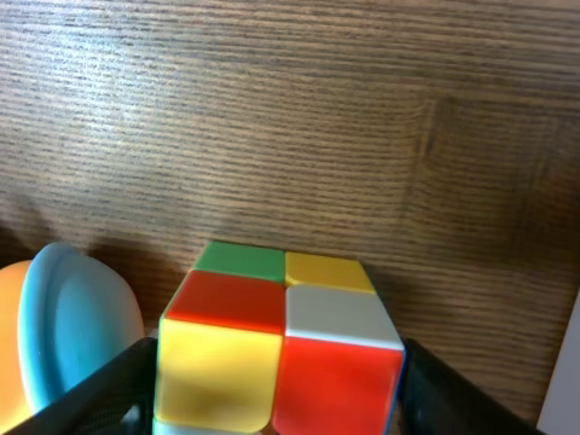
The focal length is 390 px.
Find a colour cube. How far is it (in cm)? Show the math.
Position in the image: (282, 357)
Edge pixels: (160, 335), (404, 351)
Size in the image = √((404 − 160)² + (351 − 335)²) = 245 px
Actual size ≈ 4.9 cm
Depth = focal length × actual size / size in the image = 390 × 4.9 / 245 = 7.8 cm
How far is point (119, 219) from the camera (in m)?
0.126
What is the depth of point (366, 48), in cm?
11.1
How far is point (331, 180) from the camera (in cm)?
12.1
